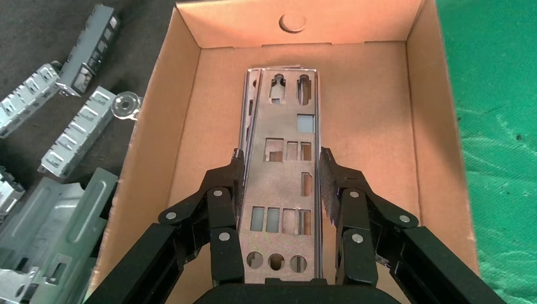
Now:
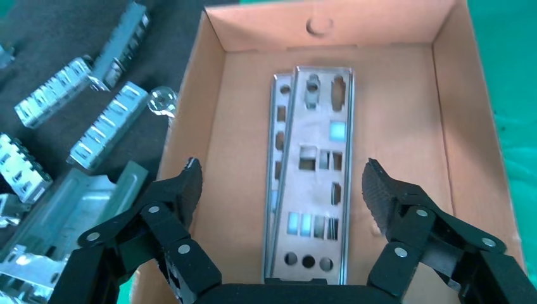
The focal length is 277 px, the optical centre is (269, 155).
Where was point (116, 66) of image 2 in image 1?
[85, 71]
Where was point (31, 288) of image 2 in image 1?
[0, 302]
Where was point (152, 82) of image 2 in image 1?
[123, 85]
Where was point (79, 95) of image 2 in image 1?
[49, 102]
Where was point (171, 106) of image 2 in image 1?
[135, 110]
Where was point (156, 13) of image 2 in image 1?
[124, 15]
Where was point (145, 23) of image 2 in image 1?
[113, 25]
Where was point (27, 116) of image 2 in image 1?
out of view
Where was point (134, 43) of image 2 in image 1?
[103, 46]
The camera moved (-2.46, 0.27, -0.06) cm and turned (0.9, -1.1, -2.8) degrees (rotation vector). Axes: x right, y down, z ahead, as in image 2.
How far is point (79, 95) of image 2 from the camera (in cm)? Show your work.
In image 1: (49, 102)
Lens distortion: small
Corrected for the turn = (49, 102) rotated by (-0.9, 1.1, 2.8) degrees = (61, 97)
Shift in x = 61 - 79 = -18 px
Pixels from centre = 61 - 269 = -208 px
Depth = (focal length · move right - pixels from centre · move ahead) / shift = (277 · (-2.46) - (-208) · (-0.06)) / (-18) = (-681.42 - 12.48) / (-18) = -693.9 / (-18) = 38.5 cm
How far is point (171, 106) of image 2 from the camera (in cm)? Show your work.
In image 1: (135, 110)
Lens distortion: small
Corrected for the turn = (135, 110) rotated by (-0.9, 1.1, 2.8) degrees = (144, 109)
Shift in x = 144 - 171 = -27 px
Pixels from centre = 144 - 269 = -125 px
Depth = (focal length · move right - pixels from centre · move ahead) / shift = (277 · (-2.46) - (-125) · (-0.06)) / (-27) = (-681.42 - 7.5) / (-27) = -688.92 / (-27) = 25.5 cm
